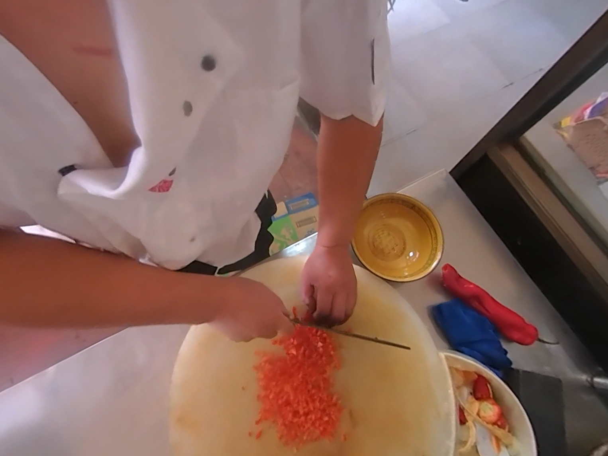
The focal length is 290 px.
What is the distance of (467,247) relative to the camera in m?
0.702

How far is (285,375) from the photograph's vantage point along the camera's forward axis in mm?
492

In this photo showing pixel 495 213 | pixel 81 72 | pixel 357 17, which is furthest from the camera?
pixel 495 213

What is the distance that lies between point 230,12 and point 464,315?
60.6 centimetres

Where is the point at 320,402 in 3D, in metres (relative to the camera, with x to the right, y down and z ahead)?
(0.027, 0.289, 0.474)

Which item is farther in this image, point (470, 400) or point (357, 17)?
point (470, 400)

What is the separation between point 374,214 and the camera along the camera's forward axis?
0.612 meters

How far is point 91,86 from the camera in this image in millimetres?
186

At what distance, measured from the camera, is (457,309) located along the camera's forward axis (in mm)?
566

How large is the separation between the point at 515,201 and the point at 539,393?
378 mm

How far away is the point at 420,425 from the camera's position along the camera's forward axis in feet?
1.515

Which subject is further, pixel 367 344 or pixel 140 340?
pixel 140 340

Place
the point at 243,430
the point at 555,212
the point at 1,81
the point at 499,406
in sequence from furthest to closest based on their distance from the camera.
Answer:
the point at 555,212 → the point at 499,406 → the point at 243,430 → the point at 1,81

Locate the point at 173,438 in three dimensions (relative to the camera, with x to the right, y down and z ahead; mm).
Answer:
(-212, 342, 465)

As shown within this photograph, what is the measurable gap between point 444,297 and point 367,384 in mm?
266

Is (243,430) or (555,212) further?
(555,212)

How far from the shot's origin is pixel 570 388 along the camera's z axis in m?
0.586

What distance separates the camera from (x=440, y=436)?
0.461 m

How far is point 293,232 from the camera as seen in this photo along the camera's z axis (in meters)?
1.499

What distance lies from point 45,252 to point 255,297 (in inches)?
9.33

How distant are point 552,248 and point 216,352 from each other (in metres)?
0.713

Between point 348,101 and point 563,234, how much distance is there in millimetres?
540

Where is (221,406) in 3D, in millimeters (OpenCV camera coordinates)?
(-137, 297, 475)
